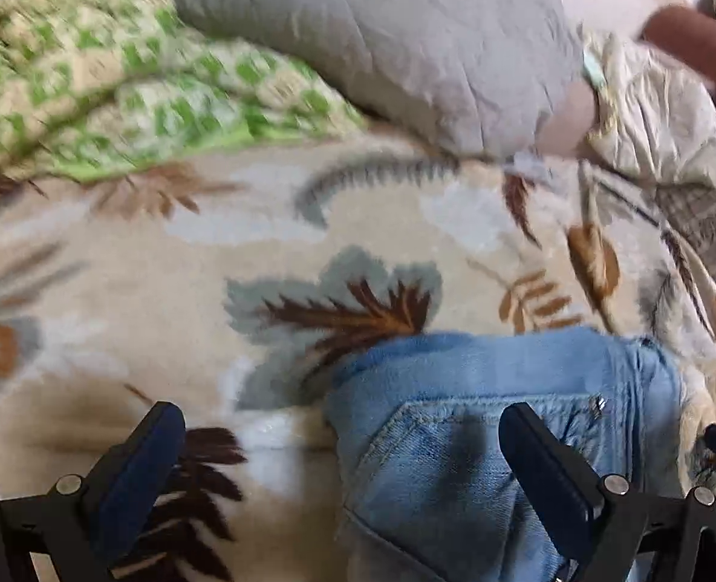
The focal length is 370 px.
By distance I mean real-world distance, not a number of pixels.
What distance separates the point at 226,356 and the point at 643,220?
65.1cm

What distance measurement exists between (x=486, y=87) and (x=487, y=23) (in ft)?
0.325

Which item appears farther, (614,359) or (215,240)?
(215,240)

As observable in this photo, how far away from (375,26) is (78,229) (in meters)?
0.338

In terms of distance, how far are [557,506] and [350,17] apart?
1.370 feet

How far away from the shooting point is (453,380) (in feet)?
0.421

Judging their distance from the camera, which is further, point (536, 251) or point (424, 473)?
point (536, 251)

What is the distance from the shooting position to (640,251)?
0.407 meters

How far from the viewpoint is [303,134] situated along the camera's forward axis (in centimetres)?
36.6

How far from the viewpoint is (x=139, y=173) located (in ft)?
0.879

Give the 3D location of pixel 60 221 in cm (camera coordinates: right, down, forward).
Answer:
(-22.9, -5.6, 21.5)

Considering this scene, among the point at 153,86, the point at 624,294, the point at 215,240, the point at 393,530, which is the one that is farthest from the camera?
the point at 624,294

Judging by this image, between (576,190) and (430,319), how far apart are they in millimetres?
403

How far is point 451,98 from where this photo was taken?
350 mm

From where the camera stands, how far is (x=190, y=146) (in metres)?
0.310

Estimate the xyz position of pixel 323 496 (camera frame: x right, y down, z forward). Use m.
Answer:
(-0.015, 0.096, 0.154)

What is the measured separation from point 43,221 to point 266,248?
19.0 cm

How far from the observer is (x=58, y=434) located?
0.125 meters

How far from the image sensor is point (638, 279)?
0.363 meters

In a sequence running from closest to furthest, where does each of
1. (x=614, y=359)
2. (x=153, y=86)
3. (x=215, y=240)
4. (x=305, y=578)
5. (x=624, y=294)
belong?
(x=305, y=578) < (x=614, y=359) < (x=215, y=240) < (x=153, y=86) < (x=624, y=294)

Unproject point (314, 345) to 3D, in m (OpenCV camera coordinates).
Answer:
(-0.025, 0.031, 0.210)

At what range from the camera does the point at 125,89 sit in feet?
0.872

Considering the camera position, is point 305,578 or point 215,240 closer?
point 305,578
